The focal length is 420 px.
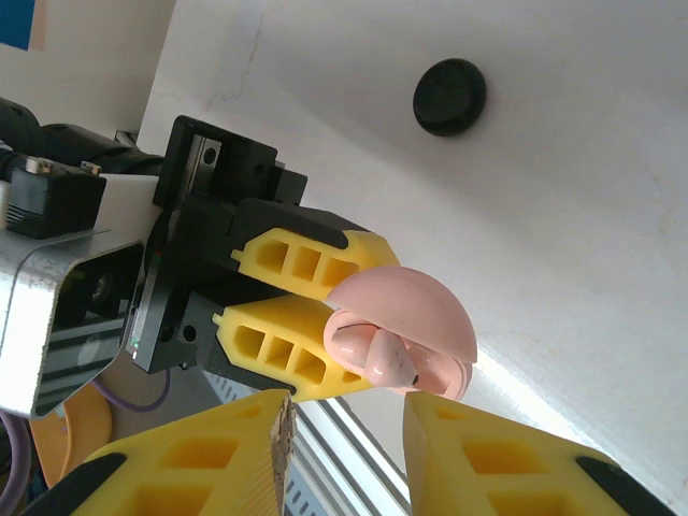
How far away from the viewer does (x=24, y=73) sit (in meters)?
0.533

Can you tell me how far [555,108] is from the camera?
24.5 cm

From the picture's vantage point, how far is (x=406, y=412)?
3.45 inches

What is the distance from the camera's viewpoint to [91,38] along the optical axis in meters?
0.558

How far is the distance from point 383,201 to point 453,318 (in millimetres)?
215

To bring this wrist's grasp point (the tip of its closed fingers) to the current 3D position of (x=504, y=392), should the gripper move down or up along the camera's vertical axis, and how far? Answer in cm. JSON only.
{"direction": "down", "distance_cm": 5.1}

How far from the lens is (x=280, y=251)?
0.476 ft

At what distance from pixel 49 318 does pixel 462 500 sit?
0.095 meters

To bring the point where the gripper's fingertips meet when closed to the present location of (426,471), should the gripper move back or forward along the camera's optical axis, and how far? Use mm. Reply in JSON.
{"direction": "back", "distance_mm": 23}

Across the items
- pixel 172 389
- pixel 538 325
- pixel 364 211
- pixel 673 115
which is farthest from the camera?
pixel 172 389

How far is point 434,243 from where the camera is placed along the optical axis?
296 mm

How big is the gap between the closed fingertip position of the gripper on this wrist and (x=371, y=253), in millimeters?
56

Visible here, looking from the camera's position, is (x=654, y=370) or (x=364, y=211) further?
(x=364, y=211)

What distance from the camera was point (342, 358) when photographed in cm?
12.4

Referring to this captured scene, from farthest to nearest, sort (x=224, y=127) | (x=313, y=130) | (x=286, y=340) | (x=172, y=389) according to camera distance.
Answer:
1. (x=172, y=389)
2. (x=224, y=127)
3. (x=313, y=130)
4. (x=286, y=340)

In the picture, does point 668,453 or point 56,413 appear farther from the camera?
point 56,413

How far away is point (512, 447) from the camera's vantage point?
69 mm

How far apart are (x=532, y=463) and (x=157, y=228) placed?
0.441 feet

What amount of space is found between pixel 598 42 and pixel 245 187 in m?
0.212

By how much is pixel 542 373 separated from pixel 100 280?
23.8cm

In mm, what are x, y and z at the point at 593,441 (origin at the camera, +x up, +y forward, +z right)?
(-102, 232, 140)

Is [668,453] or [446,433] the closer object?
[446,433]

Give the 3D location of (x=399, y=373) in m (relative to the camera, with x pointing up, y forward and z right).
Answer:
(-0.032, 0.118, 0.016)

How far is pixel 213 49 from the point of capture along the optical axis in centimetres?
47.7

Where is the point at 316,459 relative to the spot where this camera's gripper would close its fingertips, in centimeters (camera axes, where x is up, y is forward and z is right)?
(-14.5, 27.9, -2.4)

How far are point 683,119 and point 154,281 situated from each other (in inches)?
10.00

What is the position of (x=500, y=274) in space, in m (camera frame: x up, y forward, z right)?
(-0.011, 0.266, 0.100)
